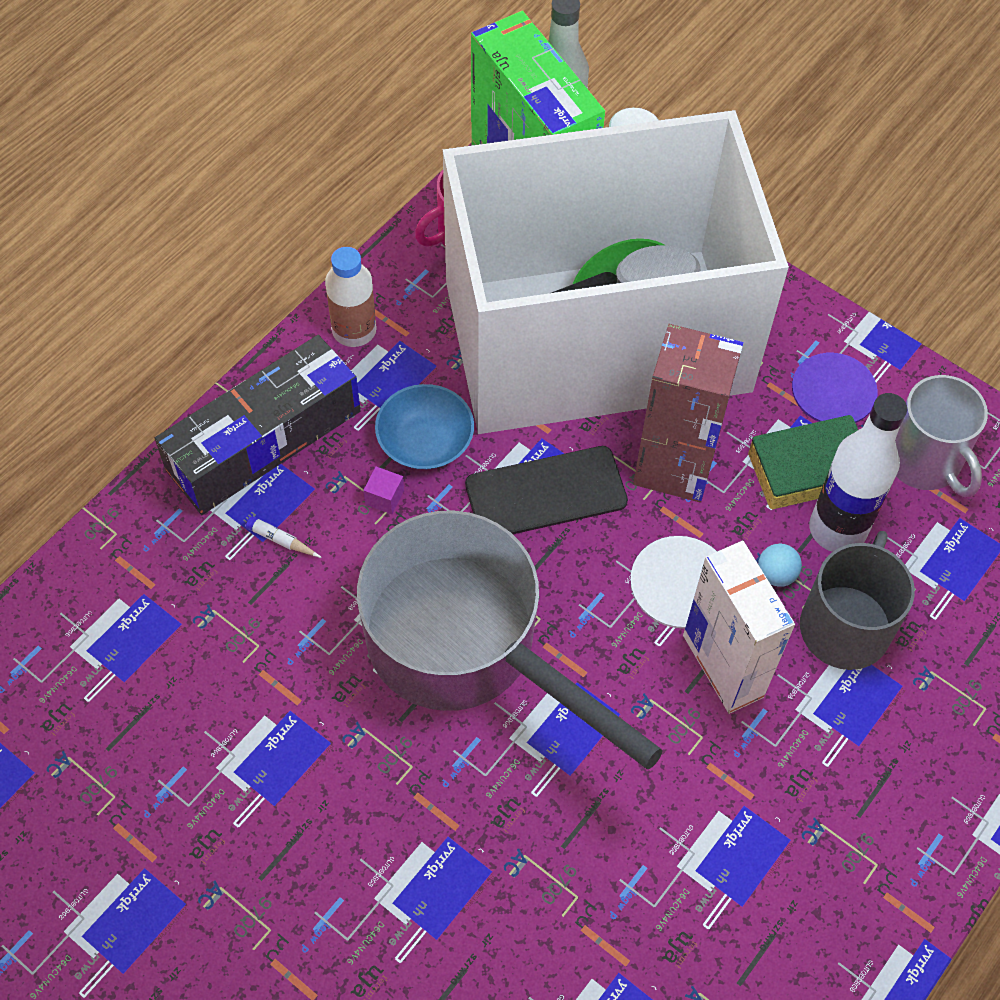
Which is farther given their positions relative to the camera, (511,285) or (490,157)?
(511,285)

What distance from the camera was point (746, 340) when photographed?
1.604 meters

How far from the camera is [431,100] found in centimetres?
280.9

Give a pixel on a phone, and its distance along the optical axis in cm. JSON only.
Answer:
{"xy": [548, 490], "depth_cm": 162.6}

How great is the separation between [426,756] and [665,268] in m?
0.542

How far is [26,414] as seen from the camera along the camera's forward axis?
97.77 inches

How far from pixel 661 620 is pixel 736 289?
13.05 inches

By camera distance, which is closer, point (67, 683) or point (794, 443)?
point (67, 683)

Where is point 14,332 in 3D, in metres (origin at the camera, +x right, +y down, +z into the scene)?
(-0.786, -0.271, 2.558)

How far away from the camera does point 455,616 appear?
1560 millimetres

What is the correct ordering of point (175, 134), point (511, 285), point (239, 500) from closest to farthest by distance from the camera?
point (239, 500), point (511, 285), point (175, 134)

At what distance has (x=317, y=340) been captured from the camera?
1637 millimetres

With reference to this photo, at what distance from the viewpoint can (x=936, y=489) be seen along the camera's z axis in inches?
64.64

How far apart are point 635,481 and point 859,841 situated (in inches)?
16.63

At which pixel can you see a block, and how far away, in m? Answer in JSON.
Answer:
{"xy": [383, 490], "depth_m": 1.598}

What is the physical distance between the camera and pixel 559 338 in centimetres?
153.7

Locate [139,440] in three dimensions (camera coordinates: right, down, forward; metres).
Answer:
(-0.562, -0.093, 2.463)

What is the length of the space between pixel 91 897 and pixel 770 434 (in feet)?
2.634

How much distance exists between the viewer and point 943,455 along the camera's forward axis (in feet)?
5.181
